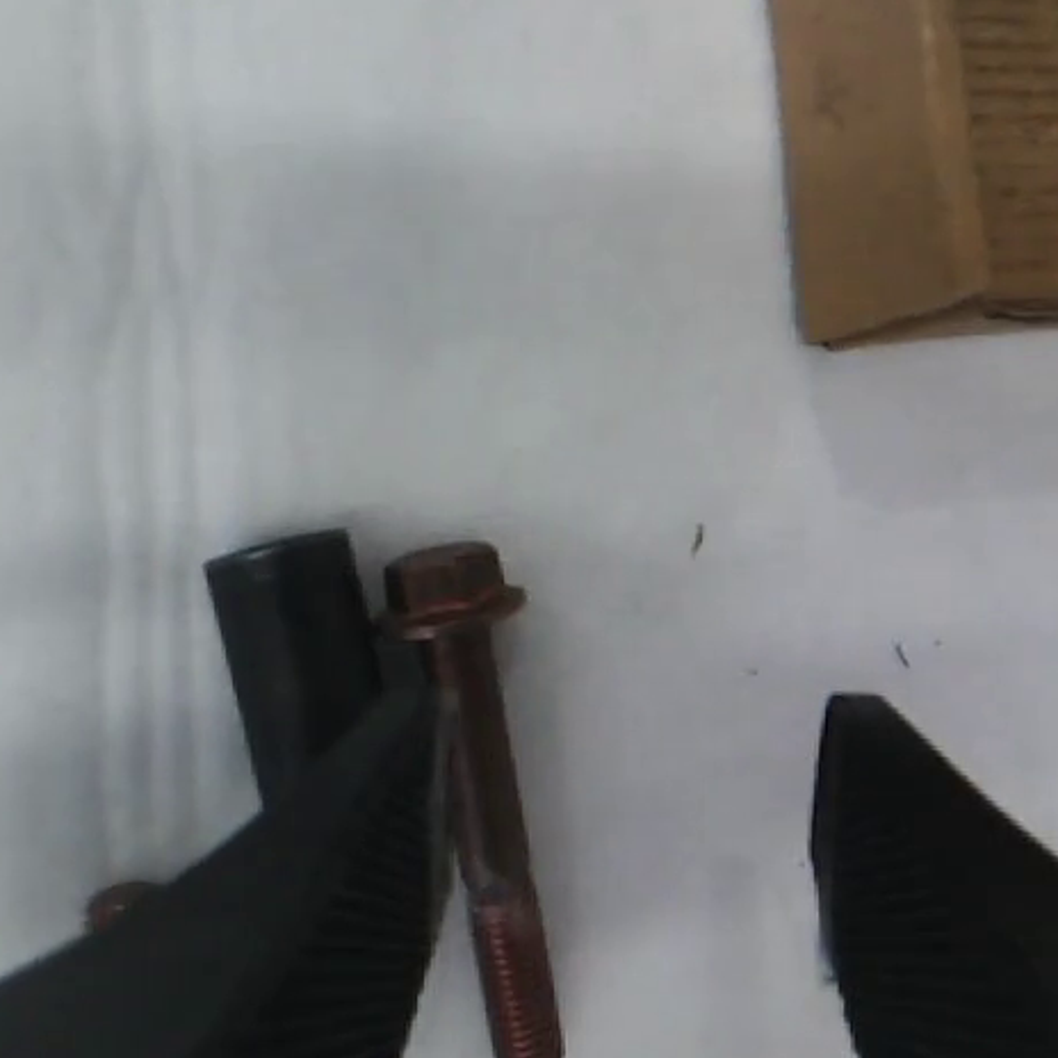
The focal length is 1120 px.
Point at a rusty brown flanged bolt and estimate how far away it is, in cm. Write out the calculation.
Pixel: (448, 589)
Endpoints: (447, 546), (488, 1019)
Apparent span = √((488 − 447)² + (1019 − 546)²) = 475 px
True span ≈ 6.7 cm
Depth = focal length × true span / apparent span = 1120 × 6.7 / 475 = 15.8 cm
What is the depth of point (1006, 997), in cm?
7.2
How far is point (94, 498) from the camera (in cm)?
14.3
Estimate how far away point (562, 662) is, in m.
0.16
